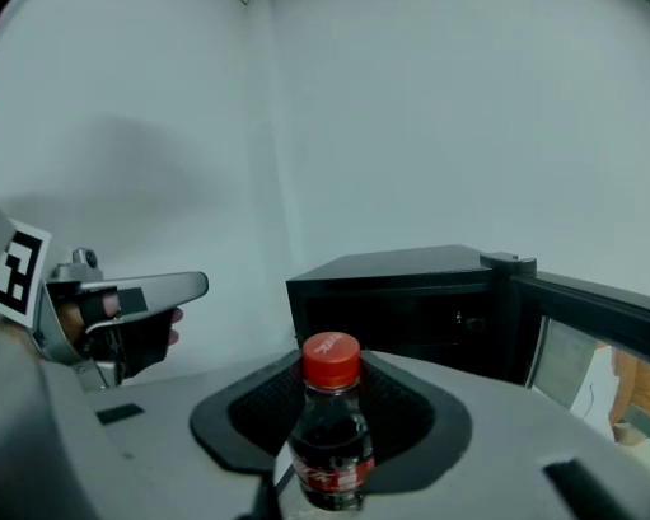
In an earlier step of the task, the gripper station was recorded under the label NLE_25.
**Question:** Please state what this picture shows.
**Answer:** The picture shows a capped bottle of dark liquid in front of a gripper, with a black box-like appliance with an open door behind it and a hand holding a device at the left.

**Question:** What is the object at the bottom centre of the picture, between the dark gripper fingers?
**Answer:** It is a plastic bottle of dark liquid with a red cap.

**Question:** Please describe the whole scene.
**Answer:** A bottle with a red cap stands near the dark fingers of a gripper in the foreground. Behind it is a black box-shaped unit with its door open, set against plain pale walls. At the left, a hand holds a metallic device bearing a black-and-white square marker.

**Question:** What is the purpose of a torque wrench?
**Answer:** A torque wrench is used to tighten a fastener to a specified torque.

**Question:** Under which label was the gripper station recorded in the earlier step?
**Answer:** The gripper station was recorded under the label NLE_25.

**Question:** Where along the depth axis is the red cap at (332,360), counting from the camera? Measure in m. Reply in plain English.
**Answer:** Along the camera's viewing axis, the red cap at (332,360) is 0.087 m out.

